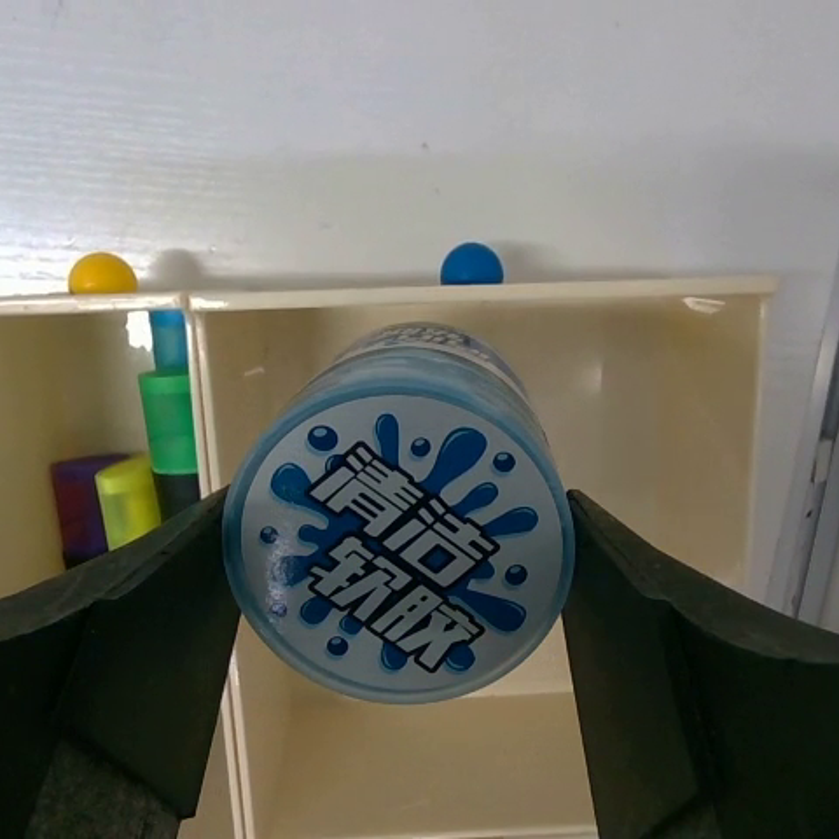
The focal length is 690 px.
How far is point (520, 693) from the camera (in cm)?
27.4
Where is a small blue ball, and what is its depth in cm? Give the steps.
Position in the image: (471, 264)
Opposite edges: (443, 263), (500, 263)
Size in pixels = 500 - 443 = 57 px
Real size ≈ 1.7 cm
Depth = focal length · real size / size in pixels = 690 · 1.7 / 57 = 20.6 cm
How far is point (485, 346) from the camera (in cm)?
16.9
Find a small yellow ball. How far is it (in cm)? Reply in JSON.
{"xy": [102, 273], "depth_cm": 19.6}
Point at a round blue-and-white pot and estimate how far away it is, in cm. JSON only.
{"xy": [401, 560], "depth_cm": 12.4}
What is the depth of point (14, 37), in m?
0.221
